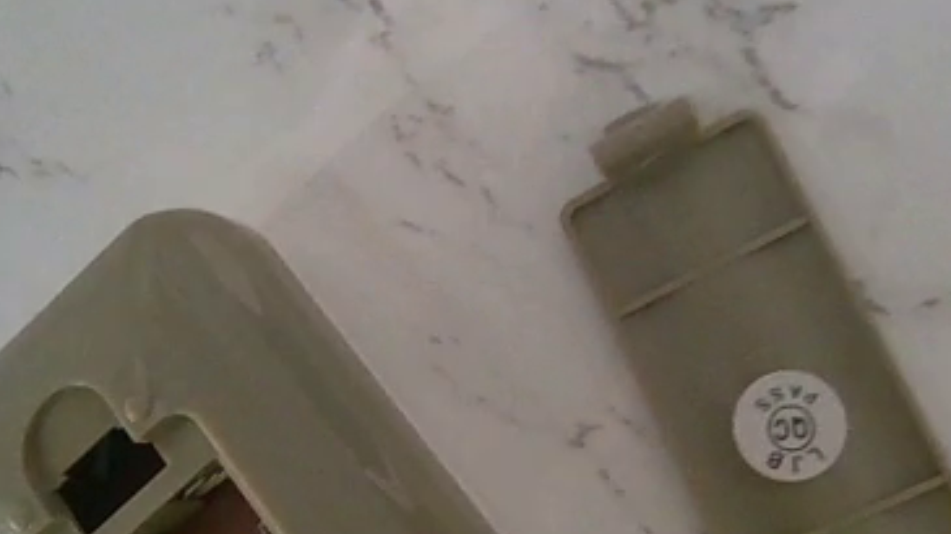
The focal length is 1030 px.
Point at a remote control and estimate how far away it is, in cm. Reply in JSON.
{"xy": [298, 522], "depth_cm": 9.6}
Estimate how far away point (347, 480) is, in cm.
9.5
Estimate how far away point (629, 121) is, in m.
0.112
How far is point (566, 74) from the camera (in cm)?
11.4
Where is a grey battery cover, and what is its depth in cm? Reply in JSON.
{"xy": [782, 423], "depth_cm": 10.5}
